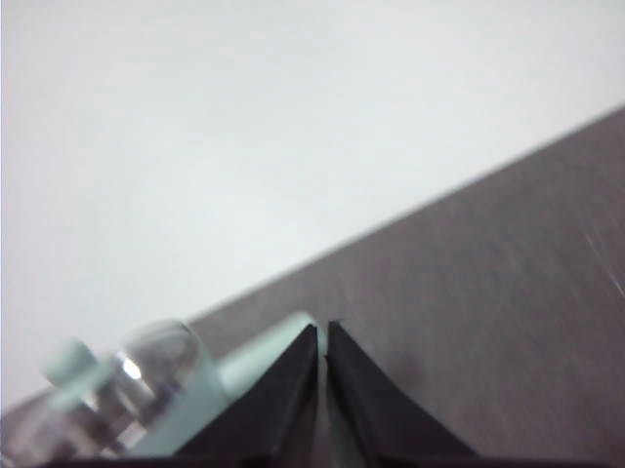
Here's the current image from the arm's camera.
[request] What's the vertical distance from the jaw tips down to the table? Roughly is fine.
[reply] About 195 mm
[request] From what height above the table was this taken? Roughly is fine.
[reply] About 256 mm
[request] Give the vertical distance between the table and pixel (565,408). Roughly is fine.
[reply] About 0 mm
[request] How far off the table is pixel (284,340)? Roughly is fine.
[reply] About 119 mm
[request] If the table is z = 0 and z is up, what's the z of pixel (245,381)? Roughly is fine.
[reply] About 106 mm
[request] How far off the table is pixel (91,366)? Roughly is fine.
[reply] About 168 mm
